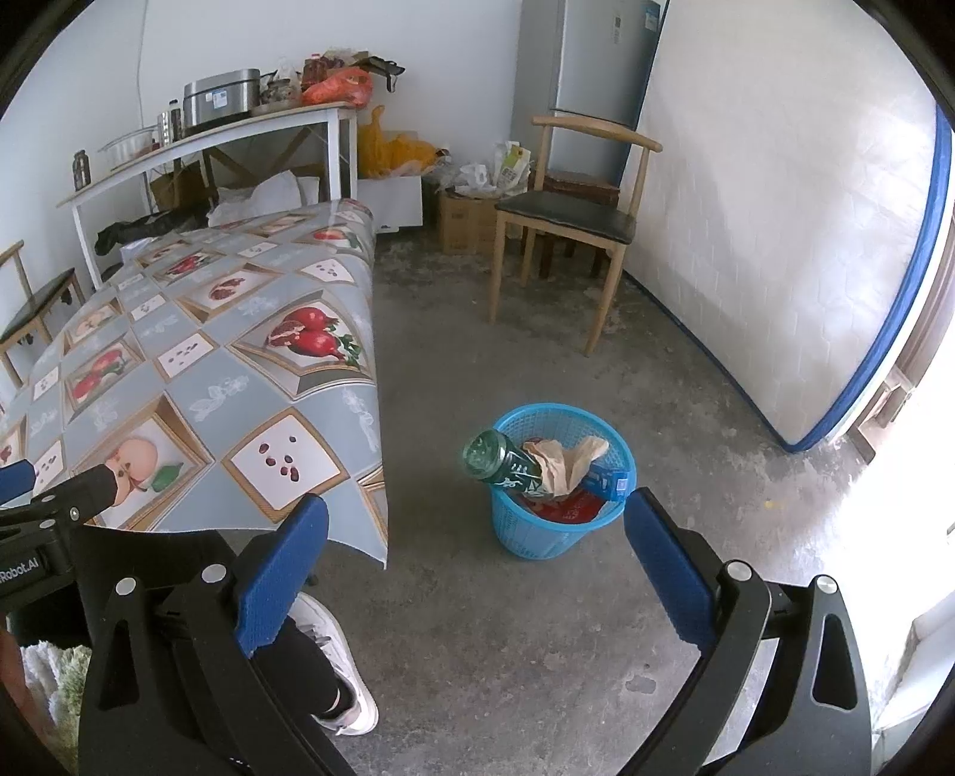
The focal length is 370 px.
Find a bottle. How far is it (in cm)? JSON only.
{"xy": [492, 459], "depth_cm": 44.3}
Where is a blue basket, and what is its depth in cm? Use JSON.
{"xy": [532, 537], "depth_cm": 51.6}
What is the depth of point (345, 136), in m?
1.471
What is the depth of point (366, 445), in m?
0.258
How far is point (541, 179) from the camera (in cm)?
110.7
